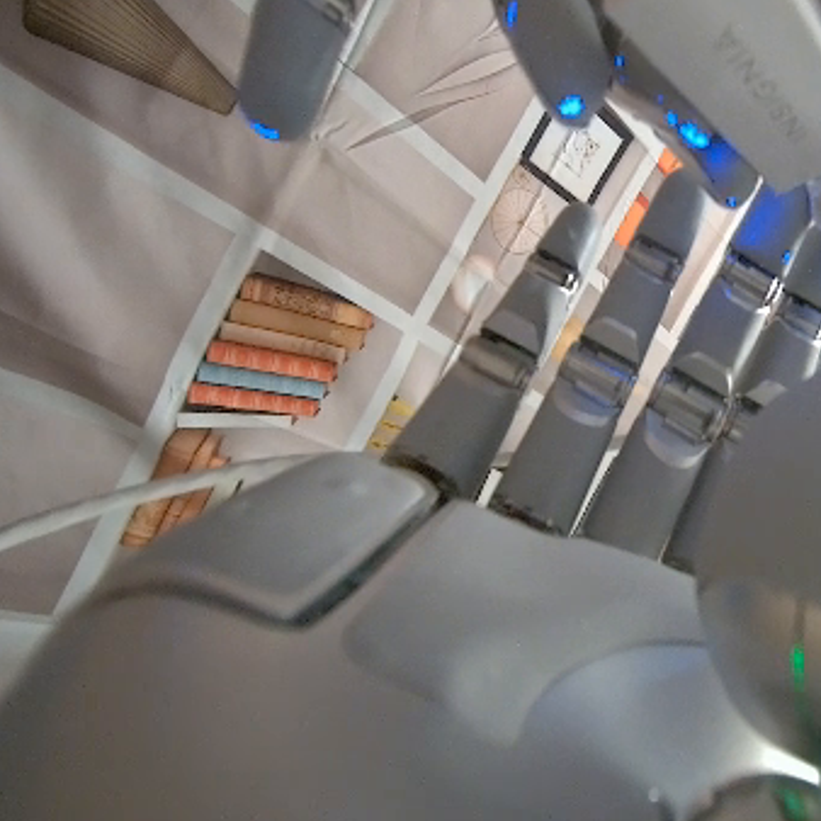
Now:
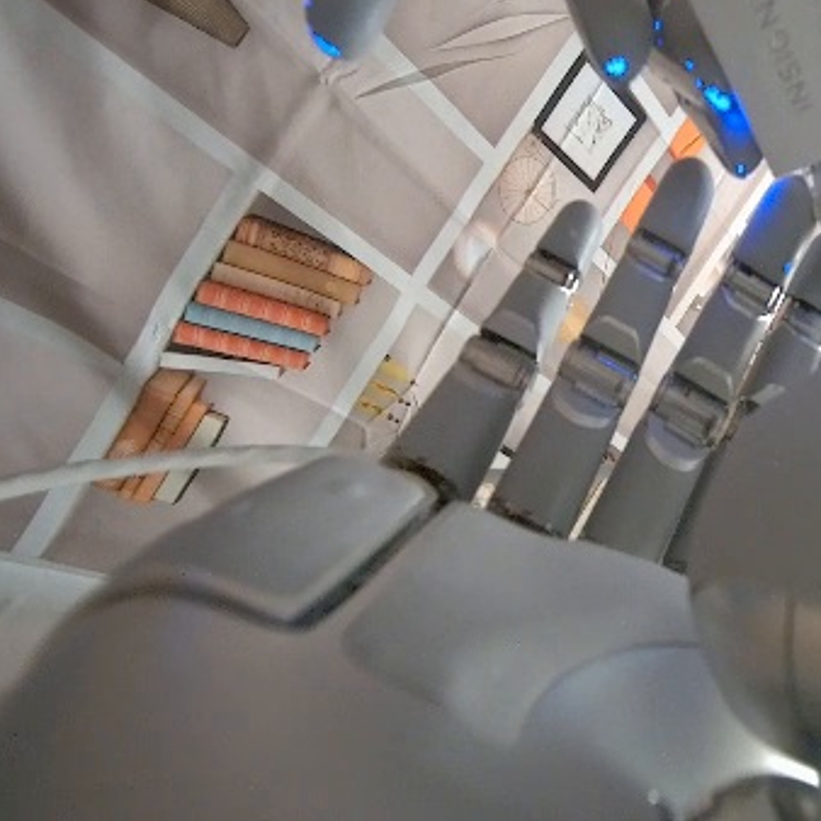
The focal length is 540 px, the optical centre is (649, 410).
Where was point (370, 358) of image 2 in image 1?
[378, 399]
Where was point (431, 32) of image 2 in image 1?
[414, 78]
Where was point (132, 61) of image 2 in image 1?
[131, 140]
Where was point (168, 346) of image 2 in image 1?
[184, 406]
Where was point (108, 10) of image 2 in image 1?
[105, 95]
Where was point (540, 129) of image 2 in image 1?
[528, 160]
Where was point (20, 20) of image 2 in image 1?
[24, 113]
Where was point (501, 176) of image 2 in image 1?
[493, 209]
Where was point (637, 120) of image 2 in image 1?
[624, 140]
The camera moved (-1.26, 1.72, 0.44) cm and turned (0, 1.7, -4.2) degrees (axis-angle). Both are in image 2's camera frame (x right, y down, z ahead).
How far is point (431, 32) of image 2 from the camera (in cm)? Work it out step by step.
In image 1: (414, 78)
Lens distortion: small, but non-square pixels can throw off triangulation
Estimated depth ≈ 49.6 cm
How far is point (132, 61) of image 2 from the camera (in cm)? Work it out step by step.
In image 1: (131, 140)
Lens distortion: small, but non-square pixels can throw off triangulation
Estimated depth ≈ 40.1 cm
